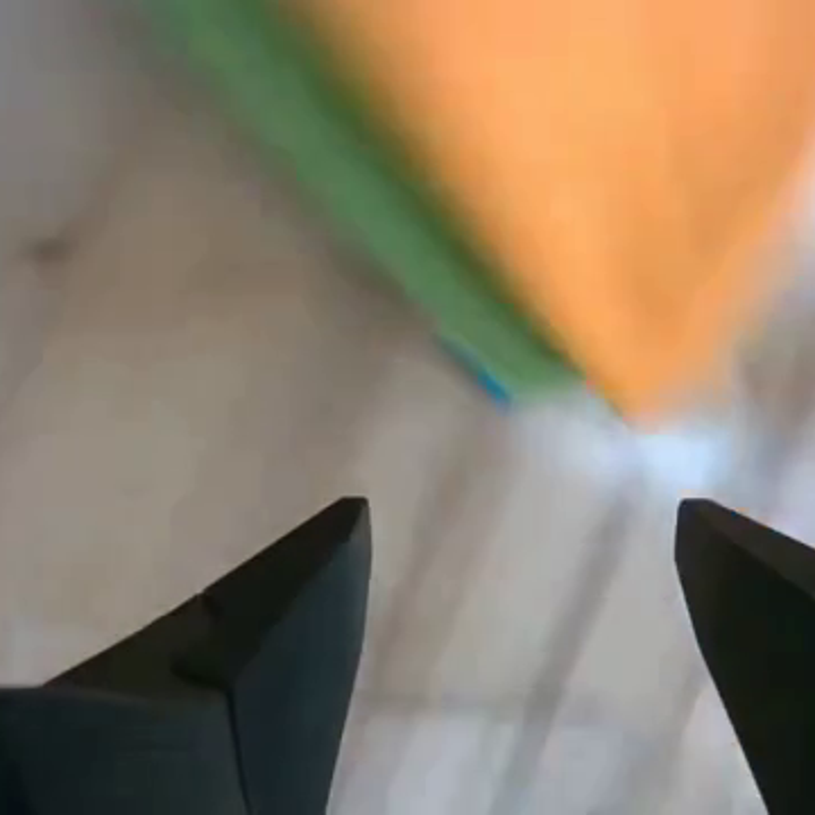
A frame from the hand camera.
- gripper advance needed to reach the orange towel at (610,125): 7.3 cm
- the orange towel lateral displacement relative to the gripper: Right by 1.8 cm
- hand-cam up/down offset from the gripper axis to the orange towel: Up by 5.6 cm
